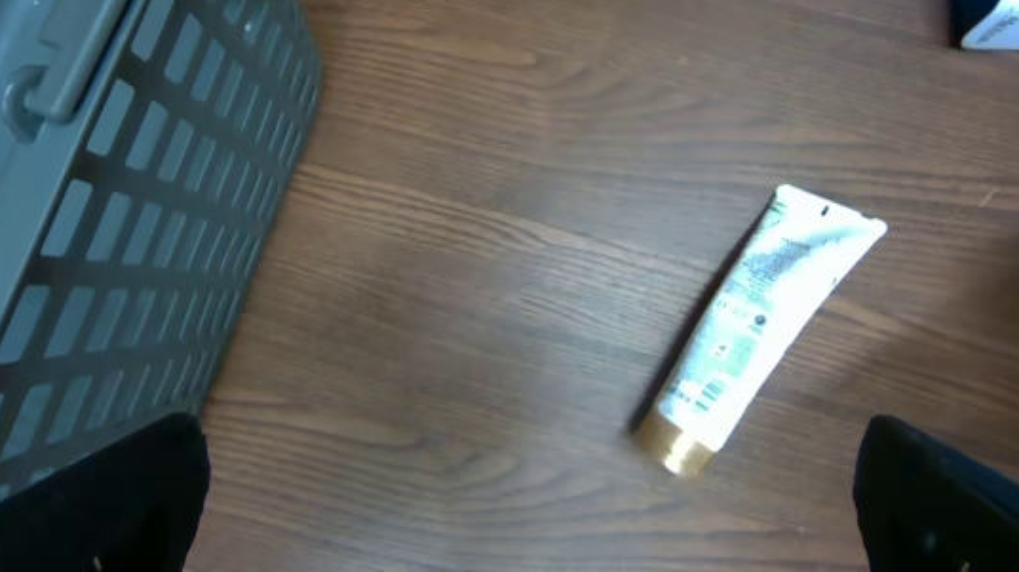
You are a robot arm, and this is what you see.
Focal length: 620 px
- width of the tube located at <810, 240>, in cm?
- Probably around 5.6 centimeters.
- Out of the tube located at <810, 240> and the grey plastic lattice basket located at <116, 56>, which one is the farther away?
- The tube is the farther one.
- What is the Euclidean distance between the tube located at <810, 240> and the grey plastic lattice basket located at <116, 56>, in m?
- Estimated: 0.391 meters.
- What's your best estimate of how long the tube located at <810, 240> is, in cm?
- I'd put the tube located at <810, 240> at 20.9 centimeters.
